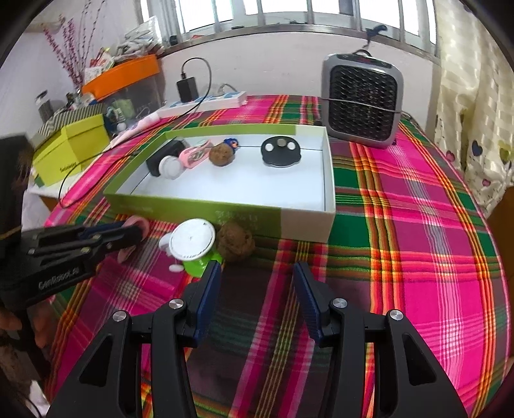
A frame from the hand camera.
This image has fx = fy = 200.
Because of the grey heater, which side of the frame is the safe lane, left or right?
Left
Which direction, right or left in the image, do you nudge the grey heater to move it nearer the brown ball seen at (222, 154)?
Left
